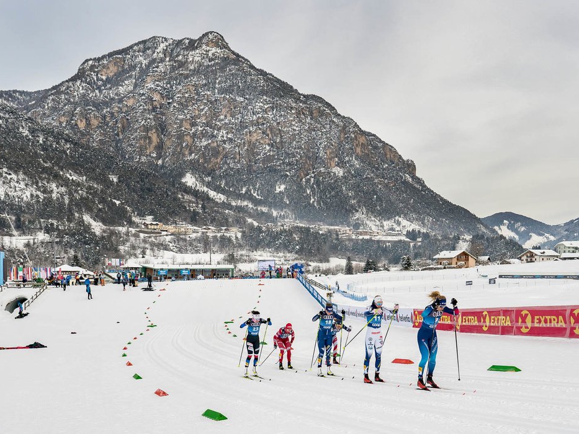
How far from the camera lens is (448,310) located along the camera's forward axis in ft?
33.3

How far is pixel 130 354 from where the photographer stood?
17487 mm

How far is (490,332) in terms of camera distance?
64.4ft

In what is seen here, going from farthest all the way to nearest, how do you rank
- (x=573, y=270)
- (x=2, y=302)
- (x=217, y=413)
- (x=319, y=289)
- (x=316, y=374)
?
(x=573, y=270) > (x=319, y=289) > (x=2, y=302) > (x=316, y=374) > (x=217, y=413)

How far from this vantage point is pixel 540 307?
718 inches

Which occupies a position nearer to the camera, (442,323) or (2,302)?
(442,323)

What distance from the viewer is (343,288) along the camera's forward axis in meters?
64.9

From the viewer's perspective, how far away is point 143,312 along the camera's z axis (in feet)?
113

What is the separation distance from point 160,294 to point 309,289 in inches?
541

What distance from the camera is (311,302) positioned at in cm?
3687

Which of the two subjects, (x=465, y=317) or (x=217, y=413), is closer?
(x=217, y=413)

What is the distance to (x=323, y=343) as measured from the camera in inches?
515

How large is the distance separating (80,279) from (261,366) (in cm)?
5118

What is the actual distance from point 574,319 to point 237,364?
40.4 feet

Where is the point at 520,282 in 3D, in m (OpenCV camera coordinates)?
(29.68, 8.44, 58.84)

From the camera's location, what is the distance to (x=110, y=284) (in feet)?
179

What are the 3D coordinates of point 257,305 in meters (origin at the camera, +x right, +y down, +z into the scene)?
(-2.49, 6.86, 35.91)

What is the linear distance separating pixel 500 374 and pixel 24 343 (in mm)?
20243

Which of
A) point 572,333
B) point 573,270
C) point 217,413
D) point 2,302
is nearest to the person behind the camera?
point 217,413

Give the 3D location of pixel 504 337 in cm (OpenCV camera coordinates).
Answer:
(877, 492, 1866)

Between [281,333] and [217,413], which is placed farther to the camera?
[281,333]

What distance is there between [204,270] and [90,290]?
3434 cm

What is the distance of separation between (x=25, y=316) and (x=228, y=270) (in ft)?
147
